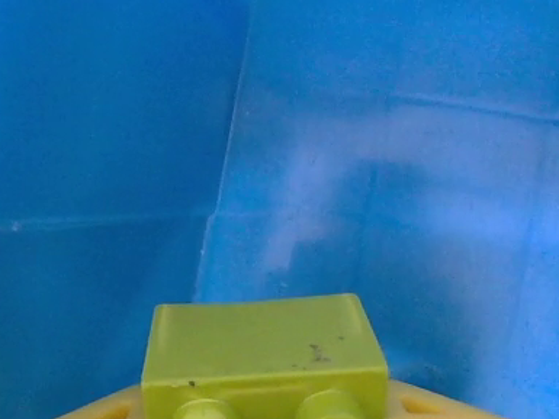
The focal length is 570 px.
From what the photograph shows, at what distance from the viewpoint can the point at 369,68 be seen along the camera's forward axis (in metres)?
0.15

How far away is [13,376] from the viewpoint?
8.4 cm

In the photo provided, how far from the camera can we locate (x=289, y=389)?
0.07 meters

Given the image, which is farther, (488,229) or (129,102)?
(488,229)

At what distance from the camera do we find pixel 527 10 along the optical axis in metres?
0.14

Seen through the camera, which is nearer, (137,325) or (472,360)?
(137,325)

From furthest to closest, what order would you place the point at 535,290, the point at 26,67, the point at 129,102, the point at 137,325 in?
the point at 535,290 > the point at 137,325 > the point at 129,102 > the point at 26,67

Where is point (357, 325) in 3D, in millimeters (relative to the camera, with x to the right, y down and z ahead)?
(11, 17, 83)

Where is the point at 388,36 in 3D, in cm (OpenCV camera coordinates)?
(2.8, -4.5, 14.9)

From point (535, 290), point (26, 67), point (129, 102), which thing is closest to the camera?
point (26, 67)

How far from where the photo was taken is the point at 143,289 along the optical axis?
124 millimetres

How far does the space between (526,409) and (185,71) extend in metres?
0.12

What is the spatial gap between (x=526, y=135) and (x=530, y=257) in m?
0.03

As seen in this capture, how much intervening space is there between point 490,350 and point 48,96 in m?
0.12

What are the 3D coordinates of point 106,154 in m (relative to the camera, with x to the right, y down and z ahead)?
(-0.030, -0.010, 0.097)

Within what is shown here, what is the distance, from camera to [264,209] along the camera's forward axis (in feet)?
0.51

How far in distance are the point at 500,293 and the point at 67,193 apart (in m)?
0.11

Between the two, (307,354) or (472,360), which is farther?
(472,360)

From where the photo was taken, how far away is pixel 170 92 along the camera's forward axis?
0.12 meters

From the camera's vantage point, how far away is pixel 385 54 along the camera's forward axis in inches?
5.87

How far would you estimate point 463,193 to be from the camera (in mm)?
148

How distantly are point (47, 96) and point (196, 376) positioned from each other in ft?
0.14

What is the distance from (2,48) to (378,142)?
0.10 metres
